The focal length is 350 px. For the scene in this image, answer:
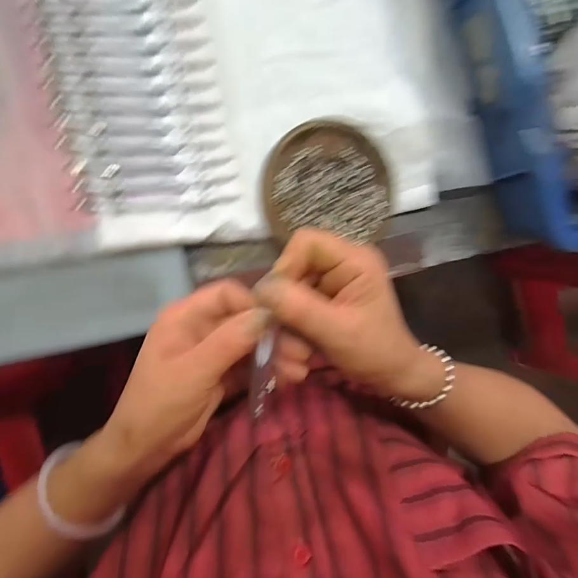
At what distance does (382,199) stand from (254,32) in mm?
175

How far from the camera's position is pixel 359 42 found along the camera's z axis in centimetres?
30.3

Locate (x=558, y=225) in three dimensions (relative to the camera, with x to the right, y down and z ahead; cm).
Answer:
(19.8, -4.7, 26.0)

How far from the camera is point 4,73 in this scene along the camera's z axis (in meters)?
0.272

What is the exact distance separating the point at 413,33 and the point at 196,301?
0.288 m

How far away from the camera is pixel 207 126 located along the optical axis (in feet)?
0.949

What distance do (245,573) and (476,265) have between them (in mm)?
1251

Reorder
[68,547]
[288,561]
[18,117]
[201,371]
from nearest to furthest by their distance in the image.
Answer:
[201,371] → [288,561] → [68,547] → [18,117]

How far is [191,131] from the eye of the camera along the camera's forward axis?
28.7 centimetres

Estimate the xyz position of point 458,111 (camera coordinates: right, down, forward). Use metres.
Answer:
(0.147, -0.154, 0.307)

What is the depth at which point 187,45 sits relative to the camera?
0.281 m

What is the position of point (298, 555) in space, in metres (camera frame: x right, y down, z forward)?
(0.006, 0.171, 0.228)

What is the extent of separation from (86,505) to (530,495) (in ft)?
0.916

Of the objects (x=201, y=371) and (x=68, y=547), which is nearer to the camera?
(x=201, y=371)

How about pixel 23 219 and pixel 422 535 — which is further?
pixel 23 219

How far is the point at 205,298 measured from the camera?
0.217 meters

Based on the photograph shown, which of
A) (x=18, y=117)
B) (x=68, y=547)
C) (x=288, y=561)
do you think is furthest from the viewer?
(x=18, y=117)

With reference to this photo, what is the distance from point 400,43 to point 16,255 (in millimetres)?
360

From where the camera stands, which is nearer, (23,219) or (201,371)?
(201,371)

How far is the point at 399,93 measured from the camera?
0.303m

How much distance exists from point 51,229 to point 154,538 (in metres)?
0.251

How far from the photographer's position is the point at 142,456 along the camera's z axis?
0.204 m

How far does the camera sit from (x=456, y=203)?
0.326 m
